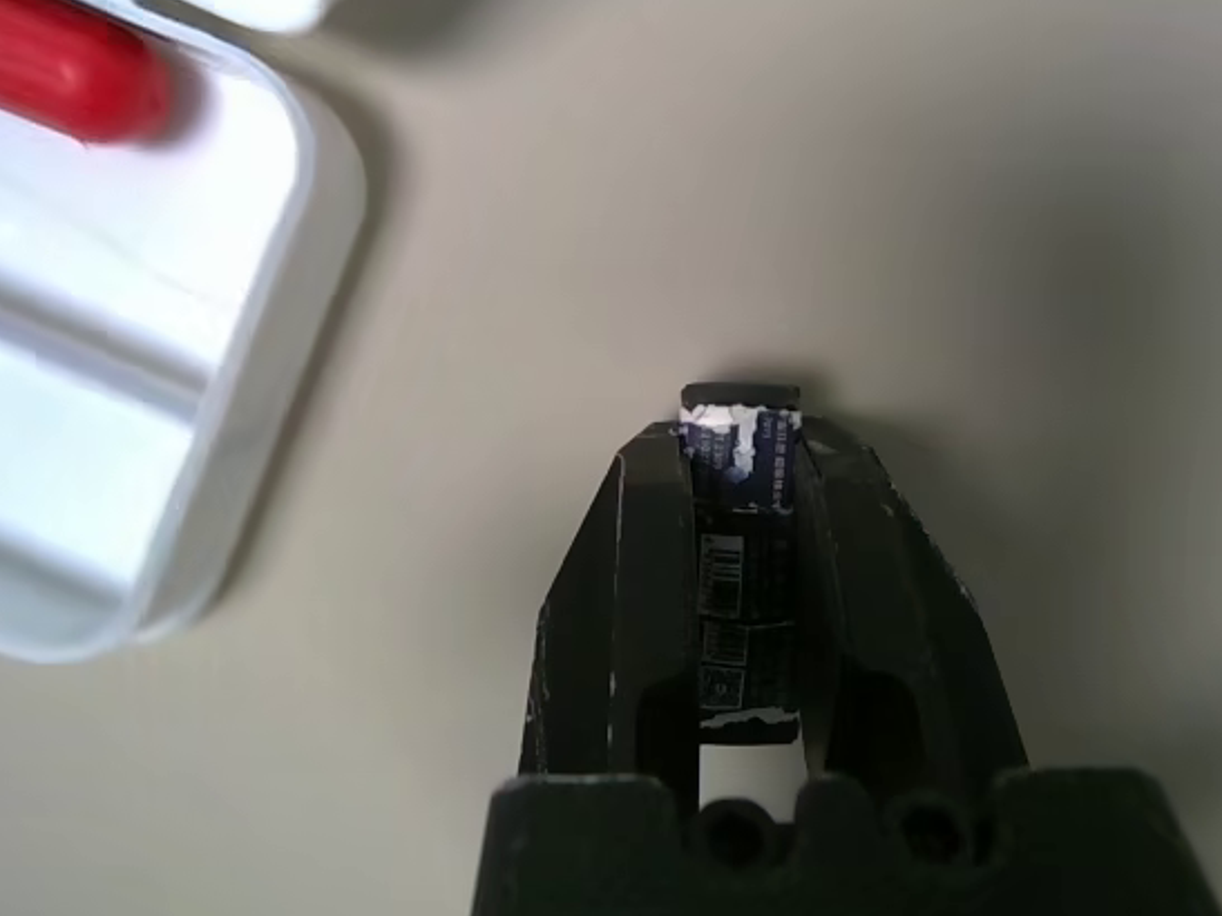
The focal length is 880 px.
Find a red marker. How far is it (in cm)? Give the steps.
Location: (50, 61)
Opposite edges: (33, 118), (78, 4)
Span in the image = √((78 - 33)² + (118 - 4)²) = 123 px
Physical span ≈ 1.6 cm
Depth = focal length · physical span / span in the image = 880 · 1.6 / 123 = 11.4 cm
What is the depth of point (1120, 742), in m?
0.12
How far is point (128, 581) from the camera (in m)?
0.12
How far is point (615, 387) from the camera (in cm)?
12.2
